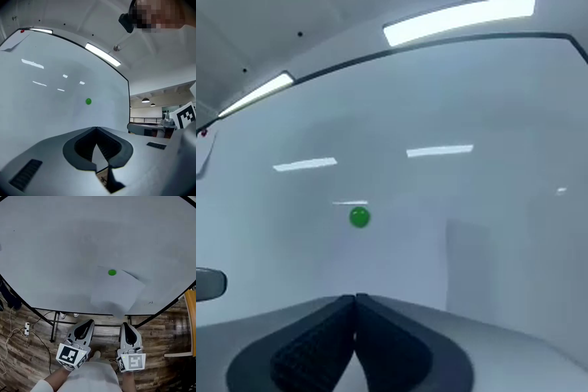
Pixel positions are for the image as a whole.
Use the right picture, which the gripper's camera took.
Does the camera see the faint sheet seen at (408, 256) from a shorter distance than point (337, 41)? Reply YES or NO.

YES

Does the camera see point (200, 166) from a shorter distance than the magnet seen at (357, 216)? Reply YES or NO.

NO

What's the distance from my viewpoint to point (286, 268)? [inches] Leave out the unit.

11.7

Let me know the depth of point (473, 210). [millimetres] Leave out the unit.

273

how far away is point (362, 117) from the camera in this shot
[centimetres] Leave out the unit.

35.4

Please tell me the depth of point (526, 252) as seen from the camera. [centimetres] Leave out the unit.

24.5

